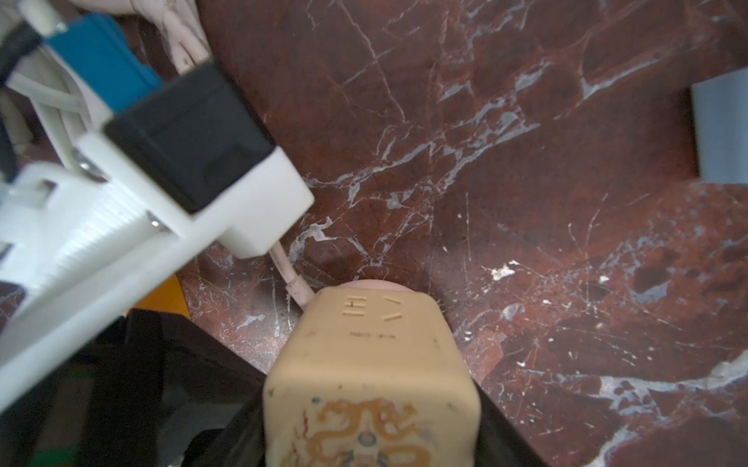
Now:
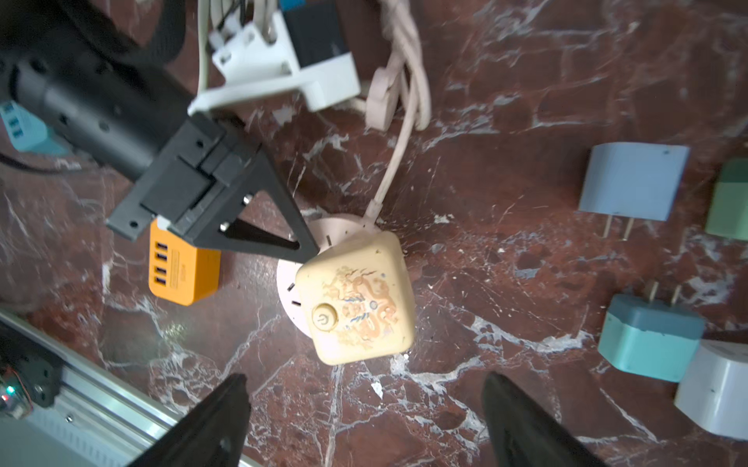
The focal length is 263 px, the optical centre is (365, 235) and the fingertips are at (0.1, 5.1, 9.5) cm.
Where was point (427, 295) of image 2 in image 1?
[521, 376]
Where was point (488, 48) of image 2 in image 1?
[479, 19]
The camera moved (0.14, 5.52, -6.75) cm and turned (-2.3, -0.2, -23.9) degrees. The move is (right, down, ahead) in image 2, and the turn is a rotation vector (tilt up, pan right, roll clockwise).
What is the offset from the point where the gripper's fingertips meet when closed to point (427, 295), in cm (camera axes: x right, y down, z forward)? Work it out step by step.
Match in image 1: (521, 376)
Lens distortion: small
Without the rotation = (521, 376) rotated by (2.3, 0.2, 23.9) degrees = (452, 413)
Shift in y = 413 - 295 = 118 px
Pixels from centre = 413 - 235 = 178 px
Depth = (focal length * move down - pixels from centre * move ahead) / shift = (263 * 5.52 - 178 * (-6.75)) / 118 = (1451.76 - (-1201.5)) / 118 = 2653.26 / 118 = 22.5 cm
Right of the camera ≈ 5.3 cm
Down from the camera ≈ 4.8 cm
From the fingertips = (right, down, depth) - fingertips = (5.3, 4.8, 22.5) - (0.1, 5.1, 9.5) = (5.2, -0.3, 13.0) cm
Would closing now pinch that exact spot? no
